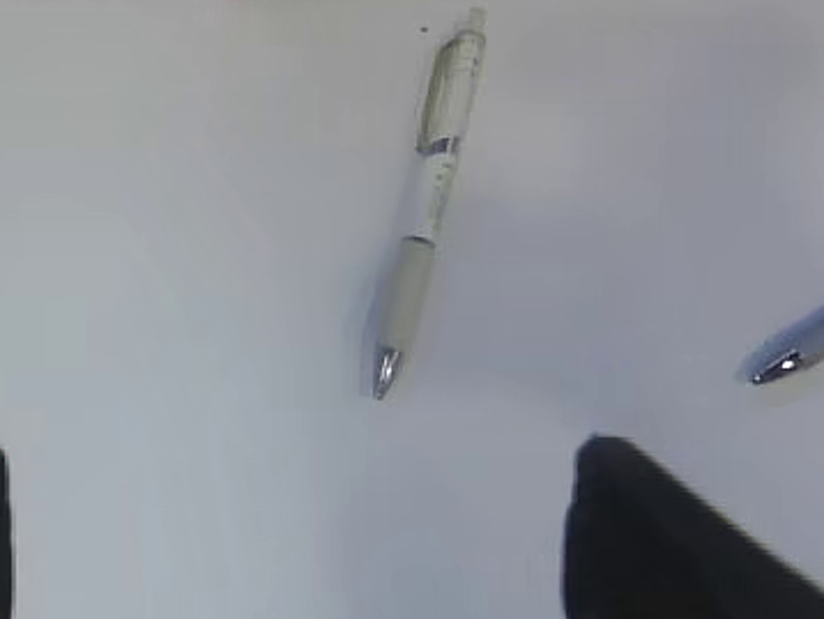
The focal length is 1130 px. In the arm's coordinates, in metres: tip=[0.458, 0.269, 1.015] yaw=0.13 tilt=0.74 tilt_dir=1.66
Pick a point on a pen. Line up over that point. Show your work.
Pen: at (459, 63)
Where the gripper would land: (249, 614)
Error right in the image ≈ 0.073 m
Error up in the image ≈ 0.185 m
Image right, in the arm's axes = (cos(yaw), sin(yaw)) = (cos(0.13), sin(0.13)) = (0.992, 0.130)
Image up, in the arm's axes = (-sin(yaw), cos(yaw)) = (-0.130, 0.992)
Move = error right × image right + error up × image up = 0.073 × (0.992, 0.130) + 0.185 × (-0.130, 0.992) = (0.048, 0.193) m
Target = tip + move = (0.458, 0.269) + (0.048, 0.193) = (0.506, 0.462) m
Distance to move = √(0.048² + 0.193²) = 0.199 m
Lined up to begin with (within 0.02 m)? 0.199 ≥ 0.02, so no
